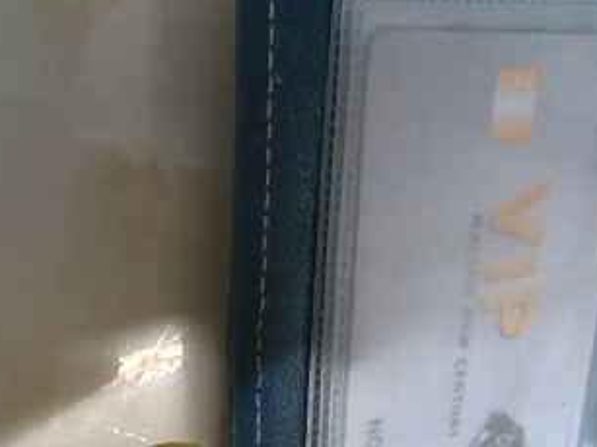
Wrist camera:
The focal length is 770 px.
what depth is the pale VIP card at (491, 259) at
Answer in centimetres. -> 12.0cm
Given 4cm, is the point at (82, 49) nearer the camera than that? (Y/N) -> N
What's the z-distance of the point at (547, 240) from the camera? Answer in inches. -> 4.9in
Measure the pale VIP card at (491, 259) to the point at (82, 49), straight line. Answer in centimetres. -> 6.8cm
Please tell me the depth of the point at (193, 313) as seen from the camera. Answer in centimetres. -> 11.2cm
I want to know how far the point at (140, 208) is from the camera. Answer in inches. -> 4.1in
